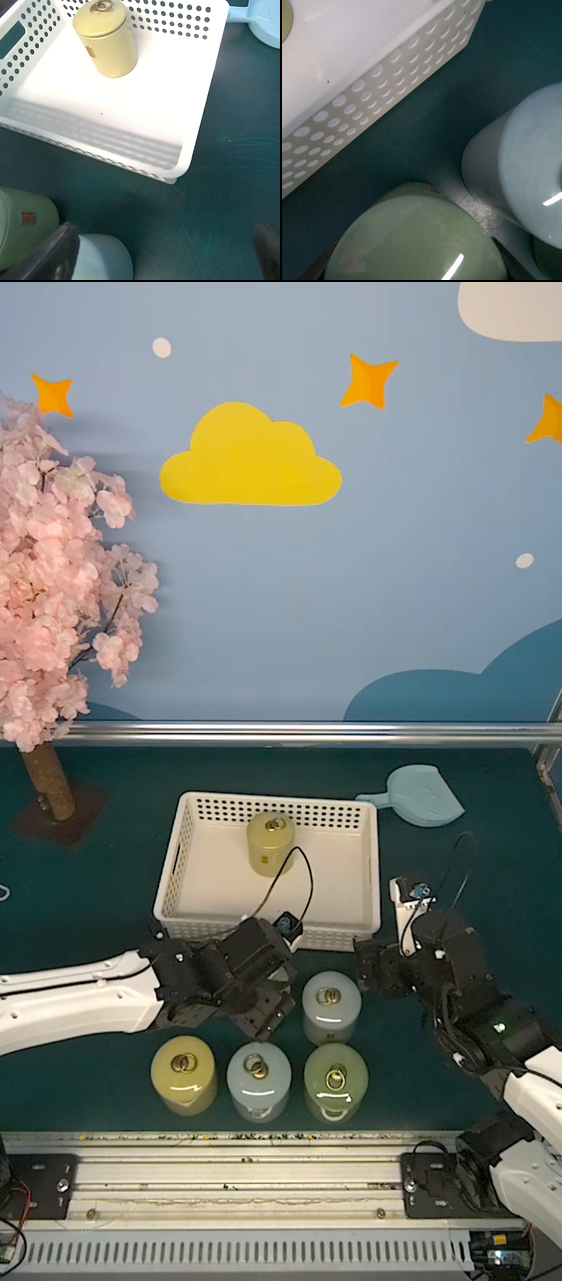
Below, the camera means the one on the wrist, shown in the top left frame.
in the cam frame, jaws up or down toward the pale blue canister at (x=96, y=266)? Down
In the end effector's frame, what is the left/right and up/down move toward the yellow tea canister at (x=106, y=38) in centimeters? Left by 8.2 cm and up by 7.6 cm
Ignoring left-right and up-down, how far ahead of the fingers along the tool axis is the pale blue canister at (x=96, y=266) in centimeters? 2.7 cm
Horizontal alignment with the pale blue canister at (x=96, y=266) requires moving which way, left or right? Left
